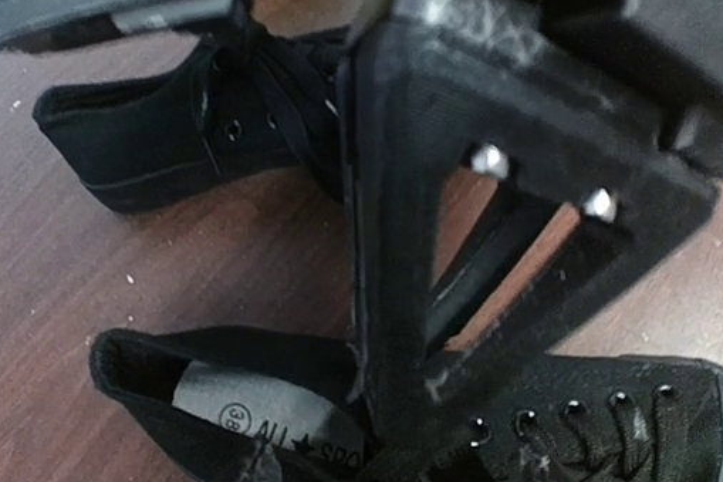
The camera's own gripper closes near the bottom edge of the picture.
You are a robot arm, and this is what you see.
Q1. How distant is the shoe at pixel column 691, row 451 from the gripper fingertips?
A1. Approximately 97 millimeters

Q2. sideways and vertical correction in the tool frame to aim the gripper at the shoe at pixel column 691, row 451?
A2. 93 millimeters right, 27 millimeters down

